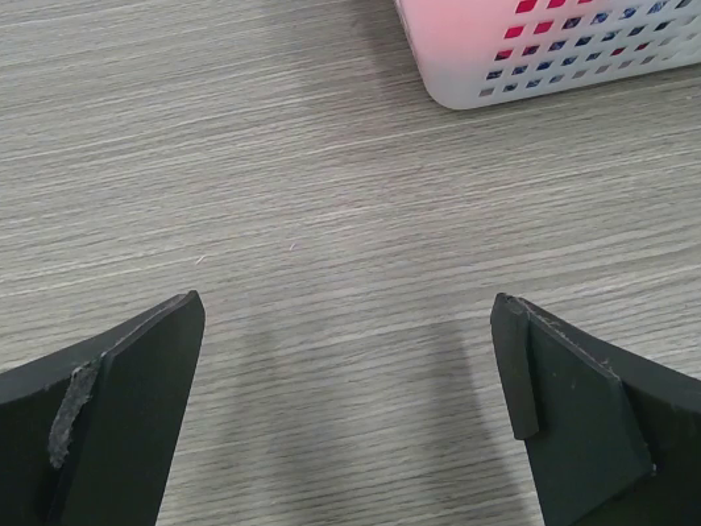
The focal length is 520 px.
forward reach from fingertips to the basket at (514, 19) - 0.089 metres
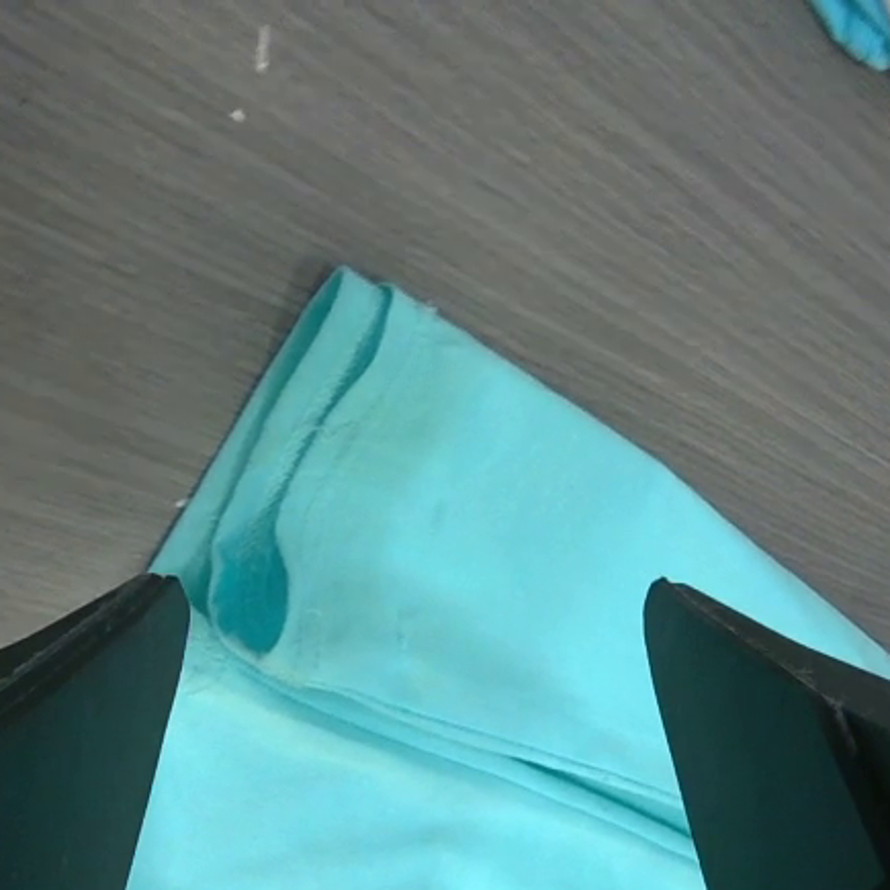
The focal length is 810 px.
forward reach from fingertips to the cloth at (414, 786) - 0.014 metres
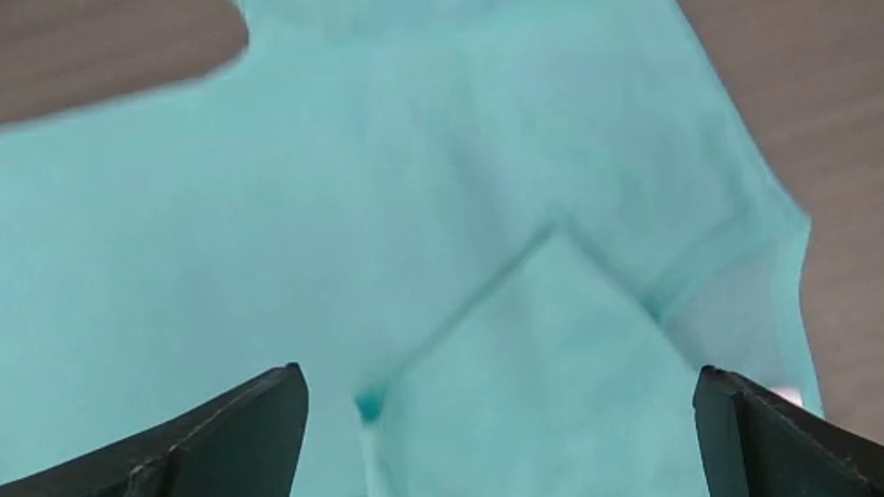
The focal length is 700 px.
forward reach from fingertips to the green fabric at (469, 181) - 0.172 metres
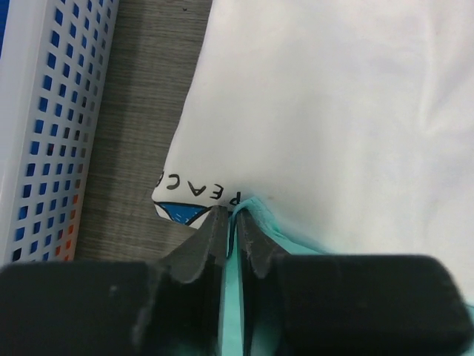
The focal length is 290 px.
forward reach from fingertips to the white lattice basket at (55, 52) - 0.047 metres
